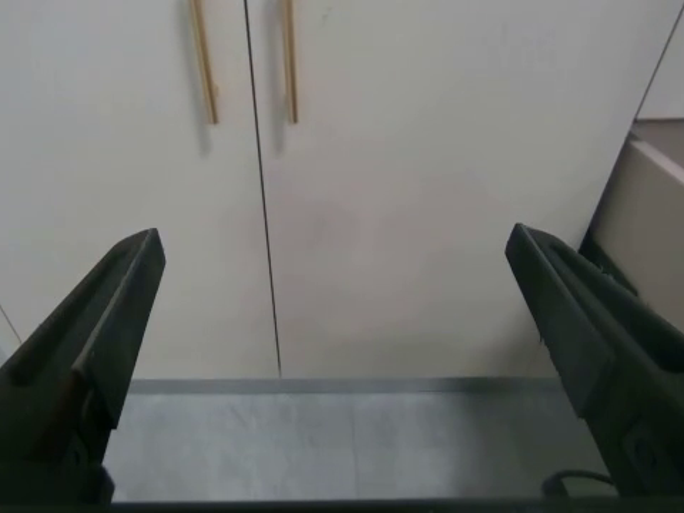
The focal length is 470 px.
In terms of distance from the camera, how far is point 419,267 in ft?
2.098

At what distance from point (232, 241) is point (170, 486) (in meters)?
0.446

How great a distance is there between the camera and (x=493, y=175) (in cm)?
55.8

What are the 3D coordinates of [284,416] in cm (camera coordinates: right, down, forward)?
(-10.5, 29.1, 84.0)

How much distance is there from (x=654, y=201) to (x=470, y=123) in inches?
8.59

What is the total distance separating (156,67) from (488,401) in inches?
30.75

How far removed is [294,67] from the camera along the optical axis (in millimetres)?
434

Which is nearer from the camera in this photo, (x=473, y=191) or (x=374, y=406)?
(x=473, y=191)

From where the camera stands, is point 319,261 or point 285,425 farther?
point 285,425

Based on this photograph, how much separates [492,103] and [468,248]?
19.4cm

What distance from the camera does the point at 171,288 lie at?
0.628 meters

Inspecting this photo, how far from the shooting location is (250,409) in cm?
84.4

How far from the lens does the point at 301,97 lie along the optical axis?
0.479m

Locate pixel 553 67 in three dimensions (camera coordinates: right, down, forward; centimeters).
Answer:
(21.0, -18.9, 48.3)

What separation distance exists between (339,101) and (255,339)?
1.280 ft

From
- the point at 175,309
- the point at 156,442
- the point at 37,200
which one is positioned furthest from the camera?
the point at 156,442

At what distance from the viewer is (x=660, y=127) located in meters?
0.575

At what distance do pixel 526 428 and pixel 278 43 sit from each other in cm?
75.9

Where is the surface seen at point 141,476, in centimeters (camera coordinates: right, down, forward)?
(-33.3, 36.7, 74.4)

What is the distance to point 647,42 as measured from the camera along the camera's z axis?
0.476 meters

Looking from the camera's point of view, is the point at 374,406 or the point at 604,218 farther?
the point at 374,406

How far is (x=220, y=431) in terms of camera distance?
0.813 m

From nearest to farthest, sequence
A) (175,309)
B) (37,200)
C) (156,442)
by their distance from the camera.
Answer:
(37,200) < (175,309) < (156,442)
